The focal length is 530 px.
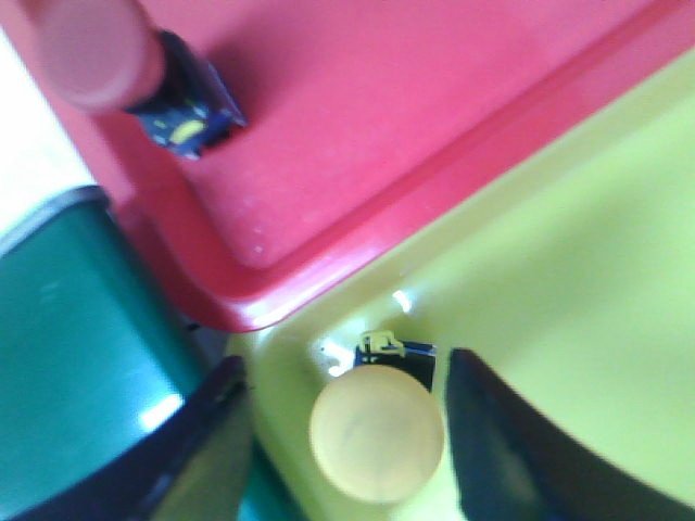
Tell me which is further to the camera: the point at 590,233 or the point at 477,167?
the point at 590,233

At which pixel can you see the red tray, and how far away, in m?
(434, 119), 0.218 m

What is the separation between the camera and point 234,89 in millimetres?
233

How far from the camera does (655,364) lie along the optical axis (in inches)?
8.03

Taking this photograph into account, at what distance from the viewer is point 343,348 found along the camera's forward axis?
22.5 cm

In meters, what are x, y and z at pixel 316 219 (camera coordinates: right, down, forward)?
(-0.012, -0.012, 0.226)

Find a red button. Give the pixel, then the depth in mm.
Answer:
(92, 49), 160 mm

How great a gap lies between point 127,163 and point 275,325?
0.087 m

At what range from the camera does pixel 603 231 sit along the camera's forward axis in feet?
0.682

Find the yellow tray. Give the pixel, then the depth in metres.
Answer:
(565, 282), 0.210 metres

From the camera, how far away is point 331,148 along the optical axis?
22.6 cm

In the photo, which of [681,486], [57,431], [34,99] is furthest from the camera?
[34,99]

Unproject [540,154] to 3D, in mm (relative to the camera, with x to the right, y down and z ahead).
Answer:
(67, -32, 182)

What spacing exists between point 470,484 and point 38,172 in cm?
24.2

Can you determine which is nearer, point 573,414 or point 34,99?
point 573,414

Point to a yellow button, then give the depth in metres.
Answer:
(376, 432), 0.150 metres

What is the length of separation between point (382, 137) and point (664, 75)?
10.0 centimetres

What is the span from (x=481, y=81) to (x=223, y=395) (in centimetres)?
17.0

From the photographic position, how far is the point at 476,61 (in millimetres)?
214

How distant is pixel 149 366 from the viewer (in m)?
0.167

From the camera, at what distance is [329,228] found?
0.222 meters
